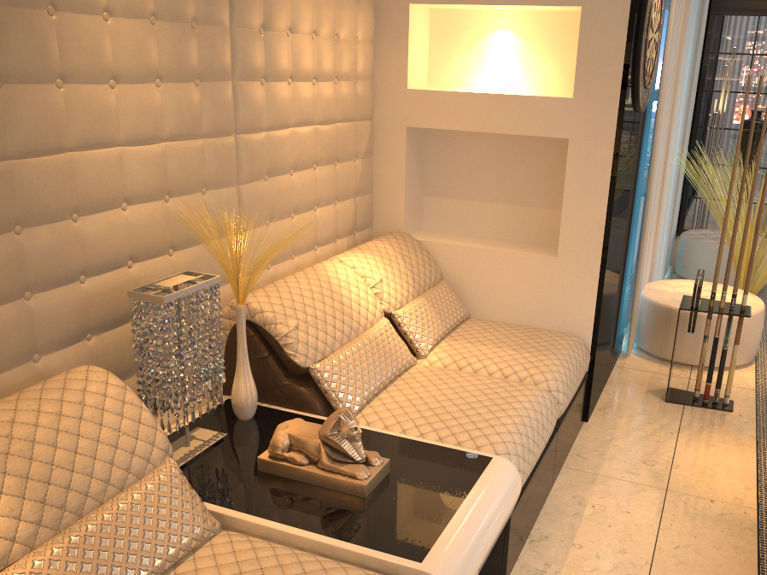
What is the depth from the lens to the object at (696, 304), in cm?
373.6
